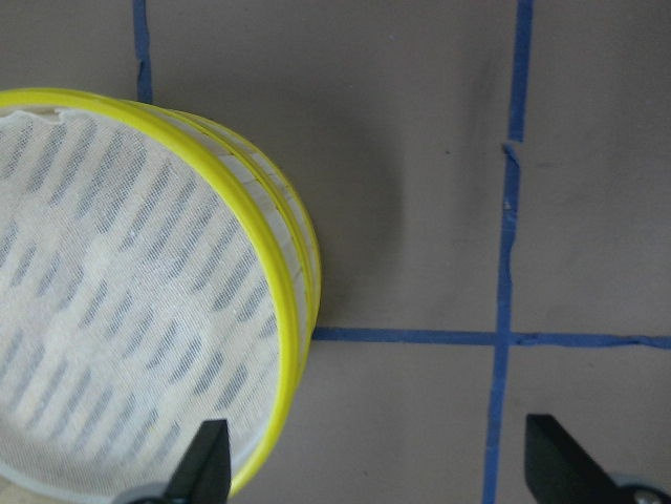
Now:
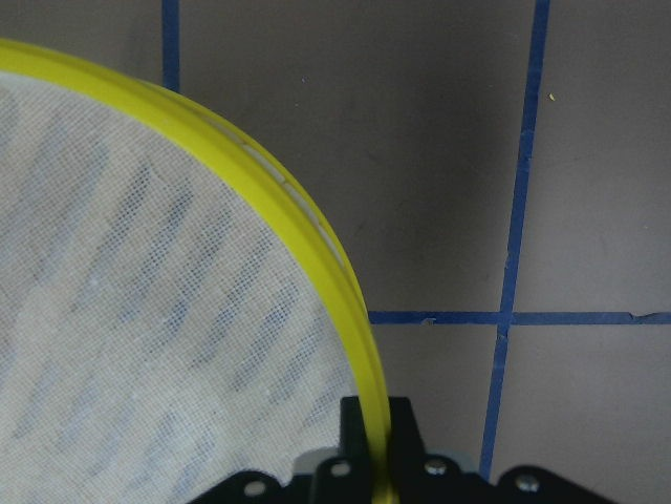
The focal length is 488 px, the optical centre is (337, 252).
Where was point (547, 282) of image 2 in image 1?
out of view
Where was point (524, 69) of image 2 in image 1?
out of view
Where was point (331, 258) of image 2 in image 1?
moved
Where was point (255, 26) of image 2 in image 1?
[608, 51]
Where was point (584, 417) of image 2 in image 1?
out of view
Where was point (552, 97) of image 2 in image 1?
out of view
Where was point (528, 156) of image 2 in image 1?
out of view
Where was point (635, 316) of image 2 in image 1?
out of view
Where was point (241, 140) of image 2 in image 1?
moved
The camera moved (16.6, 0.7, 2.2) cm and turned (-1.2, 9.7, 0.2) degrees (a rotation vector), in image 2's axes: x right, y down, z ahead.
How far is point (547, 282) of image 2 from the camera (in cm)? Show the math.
In image 1: out of view, so can't triangulate
Depth by eye ~ 36.4 cm
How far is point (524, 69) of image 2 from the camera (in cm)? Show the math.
In image 1: out of view, so can't triangulate
Depth by eye ~ 32.7 cm
